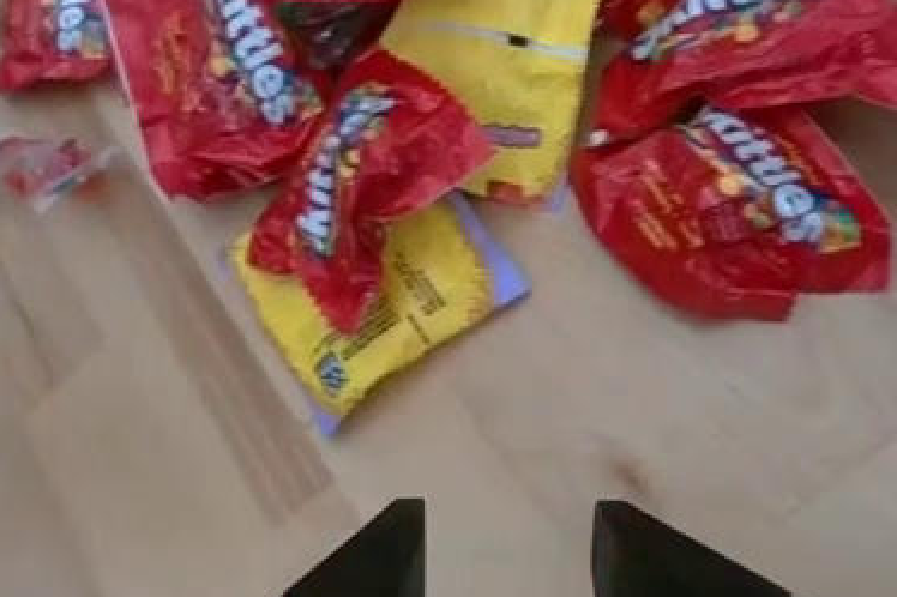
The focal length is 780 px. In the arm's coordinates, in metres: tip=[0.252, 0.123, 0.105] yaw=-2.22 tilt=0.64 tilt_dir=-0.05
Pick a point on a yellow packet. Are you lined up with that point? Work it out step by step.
Yellow packet: at (492, 27)
Going straight down, the gripper lands at: (640, 521)
Error right in the image ≈ -0.035 m
Error up in the image ≈ 0.143 m
Image right, in the arm's axes = (cos(yaw), sin(yaw)) = (cos(-2.22), sin(-2.22)) = (-0.605, -0.797)
Image up, in the arm's axes = (-sin(yaw), cos(yaw)) = (0.797, -0.605)
Move = error right × image right + error up × image up = -0.035 × (-0.605, -0.797) + 0.143 × (0.797, -0.605) = (0.135, -0.059) m
Target = tip + move = (0.252, 0.123) + (0.135, -0.059) = (0.387, 0.064) m
Length of the move = √(0.135² + (-0.059)²) = 0.147 m
Lined up (within 0.02 m)? 0.147 ≥ 0.02, so no
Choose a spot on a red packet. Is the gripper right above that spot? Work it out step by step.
Red packet: at (396, 147)
Going straight down, the gripper lands at: (640, 521)
Error right in the image ≈ -0.059 m
Error up in the image ≈ 0.104 m
Image right, in the arm's axes = (cos(yaw), sin(yaw)) = (cos(-2.22), sin(-2.22)) = (-0.605, -0.797)
Image up, in the arm's axes = (-sin(yaw), cos(yaw)) = (0.797, -0.605)
Move = error right × image right + error up × image up = -0.059 × (-0.605, -0.797) + 0.104 × (0.797, -0.605) = (0.119, -0.016) m
Target = tip + move = (0.252, 0.123) + (0.119, -0.016) = (0.371, 0.107) m
Length of the move = √(0.119² + (-0.016)²) = 0.120 m
Lined up (within 0.02 m)? 0.120 ≥ 0.02, so no
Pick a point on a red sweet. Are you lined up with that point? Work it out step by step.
Red sweet: at (732, 209)
Going straight down, the gripper lands at: (640, 521)
Error right in the image ≈ 0.029 m
Error up in the image ≈ 0.077 m
Image right, in the arm's axes = (cos(yaw), sin(yaw)) = (cos(-2.22), sin(-2.22)) = (-0.605, -0.797)
Image up, in the arm's axes = (-sin(yaw), cos(yaw)) = (0.797, -0.605)
Move = error right × image right + error up × image up = 0.029 × (-0.605, -0.797) + 0.077 × (0.797, -0.605) = (0.044, -0.070) m
Target = tip + move = (0.252, 0.123) + (0.044, -0.070) = (0.296, 0.053) m
Length of the move = √(0.044² + (-0.070)²) = 0.083 m
Lined up (within 0.02 m)? 0.083 ≥ 0.02, so no
